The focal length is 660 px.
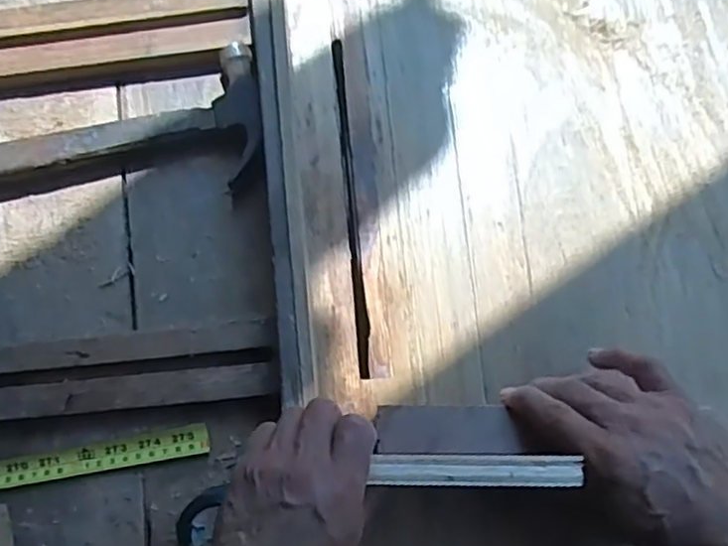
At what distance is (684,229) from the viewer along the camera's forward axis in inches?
20.39

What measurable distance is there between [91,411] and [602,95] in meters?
0.462

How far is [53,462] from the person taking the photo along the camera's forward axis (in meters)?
0.474

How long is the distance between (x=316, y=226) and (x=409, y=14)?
19.2 centimetres

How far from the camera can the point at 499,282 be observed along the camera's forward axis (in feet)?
1.668

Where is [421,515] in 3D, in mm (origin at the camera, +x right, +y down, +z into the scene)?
(41, 174, 455)

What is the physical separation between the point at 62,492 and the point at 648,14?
1.941ft

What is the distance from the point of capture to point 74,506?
46.5cm

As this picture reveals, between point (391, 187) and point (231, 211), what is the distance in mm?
126

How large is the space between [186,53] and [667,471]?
1.508 ft

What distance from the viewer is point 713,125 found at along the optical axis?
1.774ft

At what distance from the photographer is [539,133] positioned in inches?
21.37

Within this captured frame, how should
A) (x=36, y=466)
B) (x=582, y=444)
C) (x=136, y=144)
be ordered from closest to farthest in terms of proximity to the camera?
(x=582, y=444) < (x=36, y=466) < (x=136, y=144)

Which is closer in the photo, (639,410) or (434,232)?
(639,410)

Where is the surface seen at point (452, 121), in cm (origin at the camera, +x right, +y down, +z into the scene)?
(6.8, -11.6, 54.8)

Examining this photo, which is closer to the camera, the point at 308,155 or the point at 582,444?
the point at 582,444

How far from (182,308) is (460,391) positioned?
8.69 inches

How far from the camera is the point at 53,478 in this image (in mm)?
470

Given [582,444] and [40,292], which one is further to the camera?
[40,292]

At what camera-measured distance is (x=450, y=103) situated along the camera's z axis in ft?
1.813

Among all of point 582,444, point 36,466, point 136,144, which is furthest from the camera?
point 136,144

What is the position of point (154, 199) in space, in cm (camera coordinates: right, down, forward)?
(-16.8, -5.7, 52.8)

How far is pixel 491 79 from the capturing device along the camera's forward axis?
21.91 inches
